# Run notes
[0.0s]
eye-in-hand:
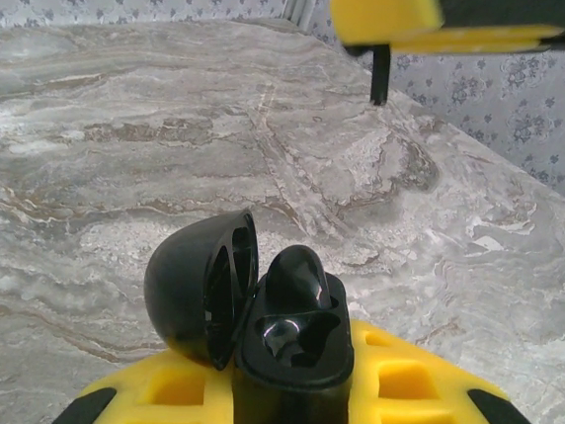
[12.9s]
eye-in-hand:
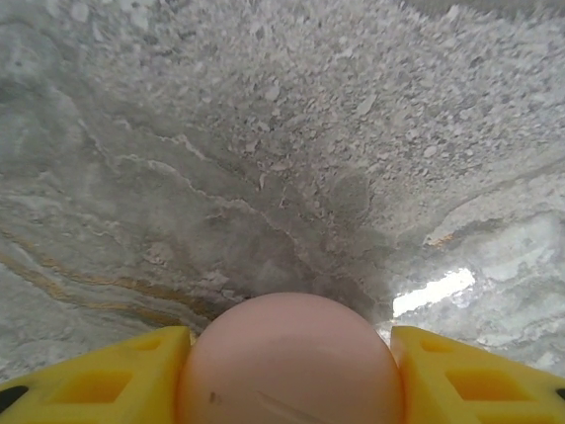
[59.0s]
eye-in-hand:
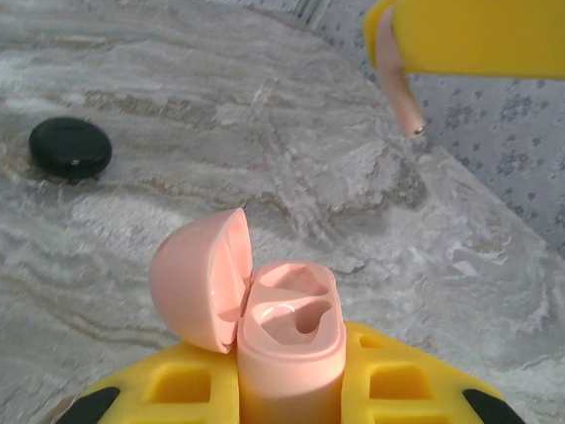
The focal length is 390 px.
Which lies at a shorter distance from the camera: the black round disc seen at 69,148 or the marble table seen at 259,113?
The black round disc

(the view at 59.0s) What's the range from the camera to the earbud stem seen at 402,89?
98 millimeters

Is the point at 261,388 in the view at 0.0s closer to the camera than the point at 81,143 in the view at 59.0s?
Yes

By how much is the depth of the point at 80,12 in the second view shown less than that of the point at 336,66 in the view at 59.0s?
543 millimeters

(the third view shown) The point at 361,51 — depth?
737 millimeters

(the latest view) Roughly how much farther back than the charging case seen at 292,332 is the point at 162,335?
140 millimeters

